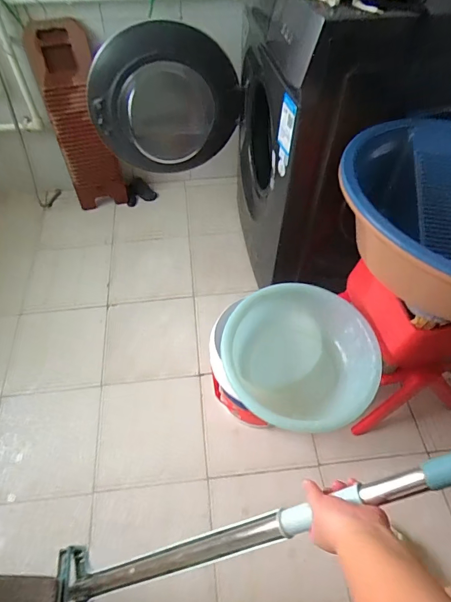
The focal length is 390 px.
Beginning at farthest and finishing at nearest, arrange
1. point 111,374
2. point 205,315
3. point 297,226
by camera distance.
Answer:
point 205,315 > point 111,374 > point 297,226

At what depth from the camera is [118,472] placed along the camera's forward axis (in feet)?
3.473

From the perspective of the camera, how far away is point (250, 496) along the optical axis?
40.40 inches

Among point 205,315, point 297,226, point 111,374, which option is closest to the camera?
point 297,226

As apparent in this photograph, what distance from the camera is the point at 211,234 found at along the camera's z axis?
162.1 centimetres

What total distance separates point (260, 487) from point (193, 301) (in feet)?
2.098

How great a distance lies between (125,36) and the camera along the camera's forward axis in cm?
109.5

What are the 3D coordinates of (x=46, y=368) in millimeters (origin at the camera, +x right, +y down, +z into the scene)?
(-553, 209, 1206)

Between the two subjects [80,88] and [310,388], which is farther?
[80,88]

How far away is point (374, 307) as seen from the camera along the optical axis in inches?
33.51

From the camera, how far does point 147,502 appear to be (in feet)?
3.319

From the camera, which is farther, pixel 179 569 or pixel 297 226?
pixel 297 226

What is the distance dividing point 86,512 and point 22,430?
1.039ft

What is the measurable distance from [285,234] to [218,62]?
565 millimetres

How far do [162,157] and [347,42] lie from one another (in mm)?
789

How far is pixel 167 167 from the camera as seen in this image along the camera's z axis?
4.569 ft

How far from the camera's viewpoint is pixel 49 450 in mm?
1092

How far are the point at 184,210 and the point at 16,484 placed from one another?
3.743ft

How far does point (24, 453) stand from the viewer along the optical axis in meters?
1.086

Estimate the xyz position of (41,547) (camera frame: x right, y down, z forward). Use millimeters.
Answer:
(-454, 608, 957)

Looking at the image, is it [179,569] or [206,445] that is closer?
[179,569]

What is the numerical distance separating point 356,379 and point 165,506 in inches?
23.44

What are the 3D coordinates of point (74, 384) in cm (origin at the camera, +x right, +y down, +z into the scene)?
(-46.9, 25.9, 121.1)
